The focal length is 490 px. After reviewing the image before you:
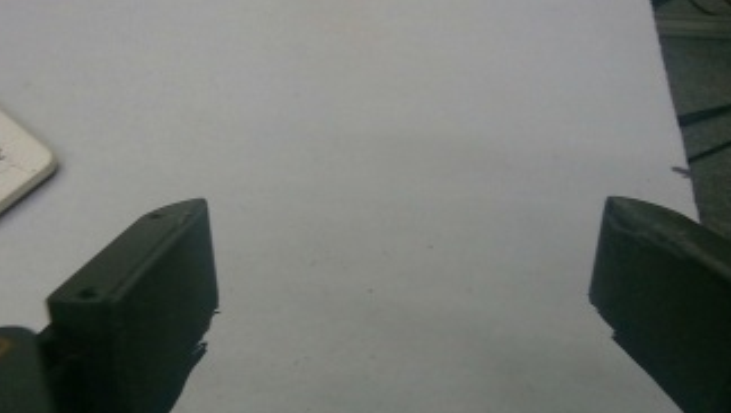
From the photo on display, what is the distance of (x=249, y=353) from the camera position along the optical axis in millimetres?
133

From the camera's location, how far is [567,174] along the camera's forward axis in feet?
0.528

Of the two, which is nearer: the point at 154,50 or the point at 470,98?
the point at 470,98

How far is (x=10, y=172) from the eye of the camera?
167 mm

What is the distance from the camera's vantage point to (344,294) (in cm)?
14.1

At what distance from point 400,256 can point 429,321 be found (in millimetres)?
22

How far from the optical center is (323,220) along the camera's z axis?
0.512ft

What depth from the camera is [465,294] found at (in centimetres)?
13.9

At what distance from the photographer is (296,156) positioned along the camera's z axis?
17.1 cm

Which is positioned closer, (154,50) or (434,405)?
(434,405)

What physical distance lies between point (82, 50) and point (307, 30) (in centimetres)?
9.6

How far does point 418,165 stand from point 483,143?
25mm

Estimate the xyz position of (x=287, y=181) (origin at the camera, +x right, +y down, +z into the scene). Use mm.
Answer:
(-26, -8, 165)

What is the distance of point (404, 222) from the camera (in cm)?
15.4

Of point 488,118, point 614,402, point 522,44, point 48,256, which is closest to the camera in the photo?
point 614,402

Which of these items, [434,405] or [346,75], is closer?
[434,405]

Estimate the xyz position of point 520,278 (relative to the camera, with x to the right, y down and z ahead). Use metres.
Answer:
(0.045, 0.021, 0.141)

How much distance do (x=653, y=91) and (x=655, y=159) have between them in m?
0.033

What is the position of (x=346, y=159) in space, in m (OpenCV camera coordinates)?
(-0.006, -0.016, 0.169)

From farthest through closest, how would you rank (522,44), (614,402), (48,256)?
(522,44) > (48,256) > (614,402)

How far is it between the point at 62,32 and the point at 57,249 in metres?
0.115

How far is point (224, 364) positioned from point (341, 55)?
0.416 ft

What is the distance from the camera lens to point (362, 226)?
154 millimetres
